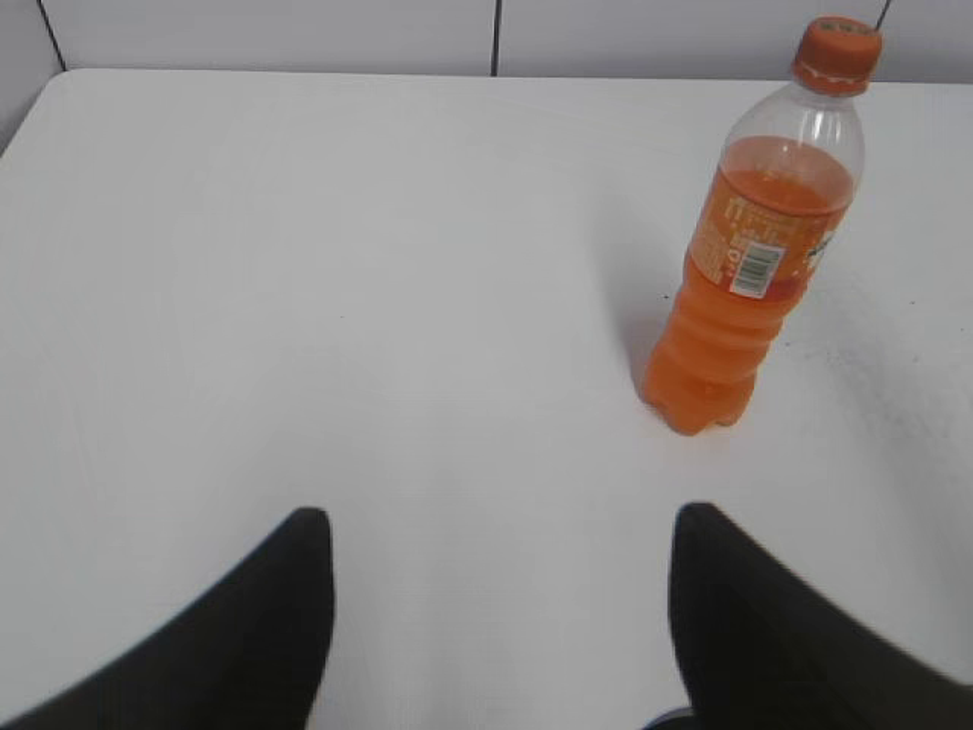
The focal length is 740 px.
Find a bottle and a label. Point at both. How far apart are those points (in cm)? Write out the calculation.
Bottle: at (785, 181), depth ≈ 29.0 cm
Label: at (757, 251), depth ≈ 30.8 cm
Difference across the image ≈ 2.5 cm
Depth difference = 30.8 − 29.0 = 1.8 cm
Distance = √(difference across the image² + depth difference²) = √(2.5² + 1.8²) = 3.1 cm
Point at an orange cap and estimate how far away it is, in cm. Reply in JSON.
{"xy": [839, 49], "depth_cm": 26.7}
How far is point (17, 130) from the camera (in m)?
0.562
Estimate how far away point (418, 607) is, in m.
0.314
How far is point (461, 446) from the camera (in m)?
0.370
